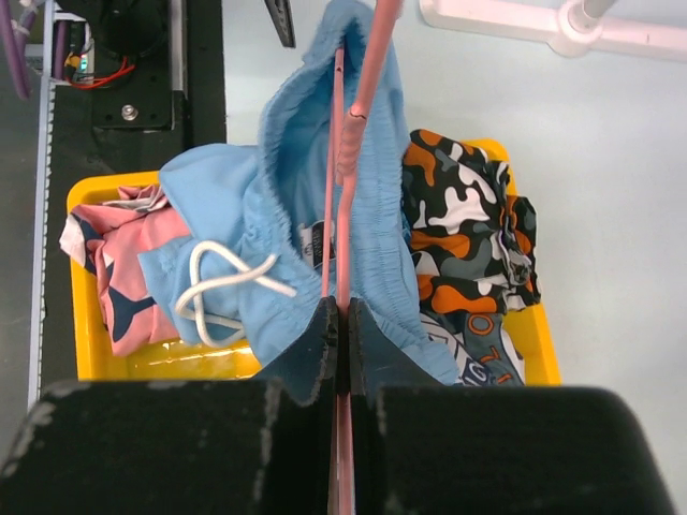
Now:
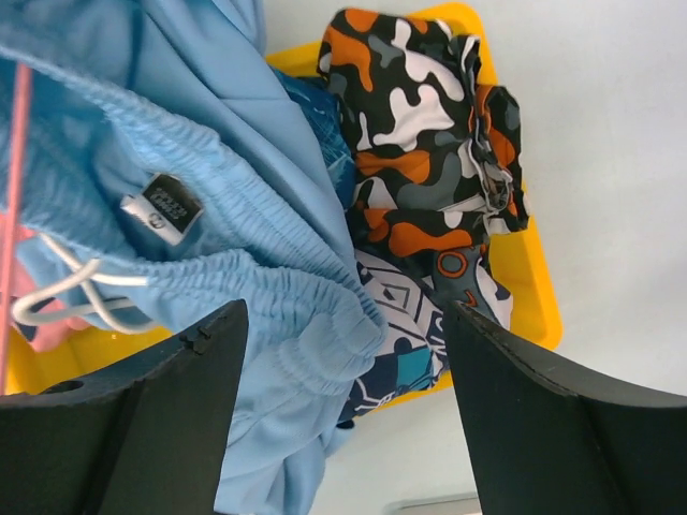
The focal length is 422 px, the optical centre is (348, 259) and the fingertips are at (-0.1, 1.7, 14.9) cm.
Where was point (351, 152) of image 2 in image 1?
[410, 228]
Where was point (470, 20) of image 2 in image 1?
[500, 152]
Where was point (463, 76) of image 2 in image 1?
[496, 187]
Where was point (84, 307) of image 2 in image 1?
[189, 312]
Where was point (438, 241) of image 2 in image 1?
[471, 304]
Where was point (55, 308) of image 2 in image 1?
[150, 314]
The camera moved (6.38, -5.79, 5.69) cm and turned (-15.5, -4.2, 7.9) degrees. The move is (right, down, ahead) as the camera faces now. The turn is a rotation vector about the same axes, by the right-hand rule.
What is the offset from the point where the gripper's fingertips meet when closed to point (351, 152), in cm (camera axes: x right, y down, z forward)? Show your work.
In image 1: (410, 228)
Lens distortion: small
With the camera's turn undone = (410, 228) rotated by (15.5, 4.2, -7.9) degrees = (433, 96)
Parallax in x = 433 - 351 = 82 px
Pixels from centre = 433 - 348 = 85 px
Depth = (focal length · move right - pixels from centre · move ahead) / parallax = (422 · 6.38 - 85 · 5.69) / 82 = (2692.36 - 483.65) / 82 = 2208.71 / 82 = 26.9 cm
Right of the camera = (x - centre x) · depth / focal length = (351 - 348) · 26.9 / 422 = 0.2 cm
Down from the camera = (y - centre y) · depth / focal length = (152 - 259) · 26.9 / 422 = -6.8 cm
From the fingertips = (right, down, depth) - fingertips = (0.2, -6.8, 26.9) - (-0.1, 1.7, 14.9) = (0.3, -8.5, 12.0) cm
Is that point where the fingertips would close? no
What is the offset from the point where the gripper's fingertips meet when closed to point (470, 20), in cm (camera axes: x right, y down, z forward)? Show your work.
In image 1: (500, 152)
Lens distortion: small
With the camera's turn undone = (500, 152) rotated by (15.5, 4.2, -7.9) degrees = (530, -14)
Parallax in x = 530 - 470 = 60 px
Pixels from centre = 530 - 348 = 182 px
Depth = (focal length · move right - pixels from centre · move ahead) / parallax = (422 · 6.38 - 182 · 5.69) / 60 = (2692.36 - 1035.58) / 60 = 1656.78 / 60 = 27.6 cm
Right of the camera ≈ 8.1 cm
Down from the camera ≈ -15.9 cm
From the fingertips = (right, down, depth) - fingertips = (8.1, -15.9, 27.6) - (-0.1, 1.7, 14.9) = (8.2, -17.6, 12.7) cm
Is that point where the fingertips would close? no
